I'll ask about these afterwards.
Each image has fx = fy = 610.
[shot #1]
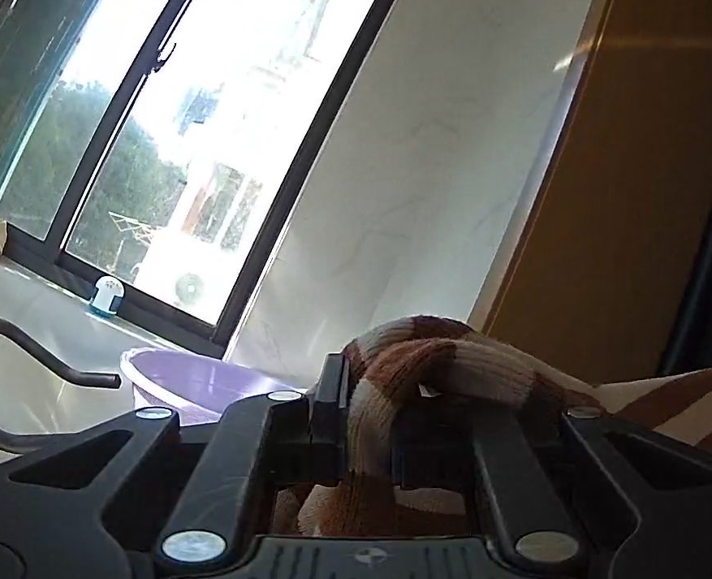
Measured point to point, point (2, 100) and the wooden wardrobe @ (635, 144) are 1477 mm apart.
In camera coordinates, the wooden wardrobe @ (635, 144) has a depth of 823 mm.
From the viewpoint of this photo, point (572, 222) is 807 mm away.
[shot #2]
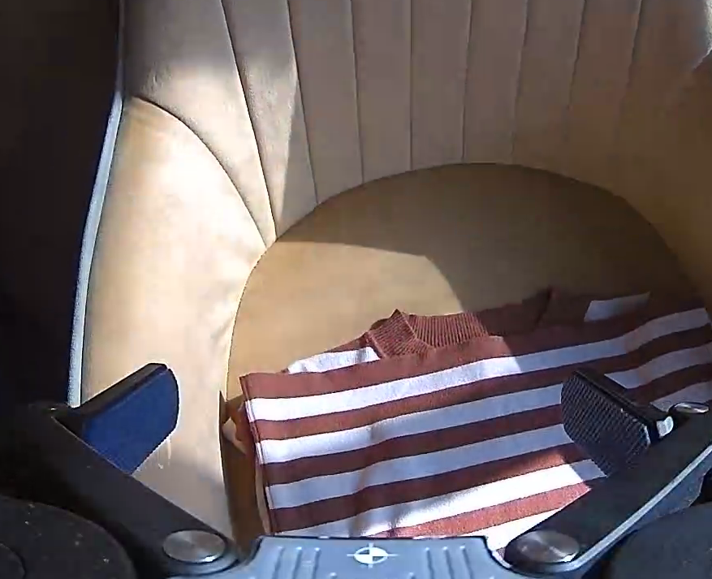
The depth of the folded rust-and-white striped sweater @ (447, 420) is 428 mm.
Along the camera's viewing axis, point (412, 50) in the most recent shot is 432 mm out.
